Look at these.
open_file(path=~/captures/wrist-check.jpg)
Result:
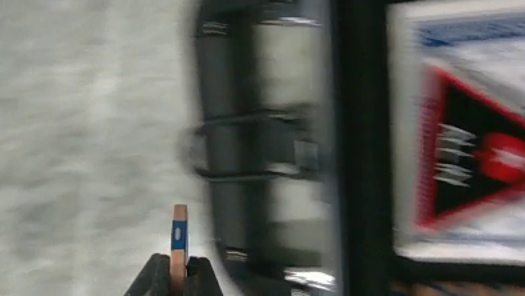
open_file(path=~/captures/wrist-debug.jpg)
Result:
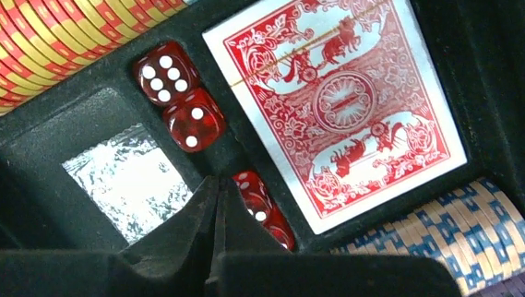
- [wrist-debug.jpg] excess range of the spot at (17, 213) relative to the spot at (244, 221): 5.7 centimetres
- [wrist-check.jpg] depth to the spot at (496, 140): 19.9 centimetres
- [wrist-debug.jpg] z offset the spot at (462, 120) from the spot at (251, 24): 2.3 centimetres
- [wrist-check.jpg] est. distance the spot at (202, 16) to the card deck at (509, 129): 11.8 centimetres
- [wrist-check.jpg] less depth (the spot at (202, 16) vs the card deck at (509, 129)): the card deck at (509, 129)
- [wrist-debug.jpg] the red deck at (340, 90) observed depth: 14.1 centimetres
